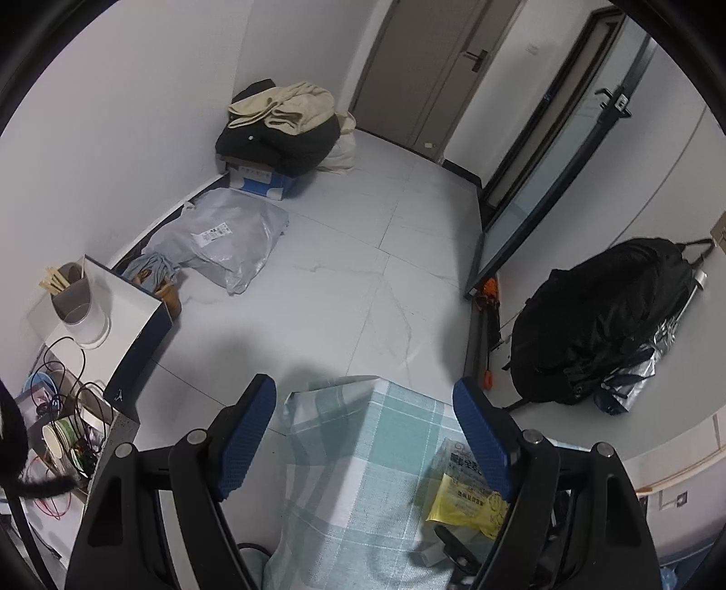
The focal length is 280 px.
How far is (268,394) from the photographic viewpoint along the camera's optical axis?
0.102m

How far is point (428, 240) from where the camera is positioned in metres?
1.221

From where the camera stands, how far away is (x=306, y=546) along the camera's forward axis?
192 millimetres

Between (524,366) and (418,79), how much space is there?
2.054 meters

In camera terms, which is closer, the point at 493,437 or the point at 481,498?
the point at 493,437

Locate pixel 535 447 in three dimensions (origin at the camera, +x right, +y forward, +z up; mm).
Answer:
(50, 62, -40)

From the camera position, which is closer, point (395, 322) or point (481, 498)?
point (481, 498)

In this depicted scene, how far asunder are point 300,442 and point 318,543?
228 mm

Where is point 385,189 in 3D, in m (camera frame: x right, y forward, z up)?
(0.122, 1.382, 0.630)

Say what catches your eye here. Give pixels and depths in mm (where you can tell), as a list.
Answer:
- grey mailing bag (223, 241): 673 mm
- black backpack (604, 327)
- blue box (271, 186): 1001 mm
- wrapper (468, 495): 210 mm

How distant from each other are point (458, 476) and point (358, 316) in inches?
25.61

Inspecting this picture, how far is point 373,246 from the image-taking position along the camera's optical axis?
1.067 metres

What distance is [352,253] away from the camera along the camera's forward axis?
3.295 ft

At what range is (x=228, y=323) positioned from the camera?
69.0 centimetres

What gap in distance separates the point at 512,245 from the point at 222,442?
950 millimetres

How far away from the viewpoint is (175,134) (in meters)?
0.568

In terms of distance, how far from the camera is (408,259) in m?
1.092

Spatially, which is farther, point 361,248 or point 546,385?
point 361,248
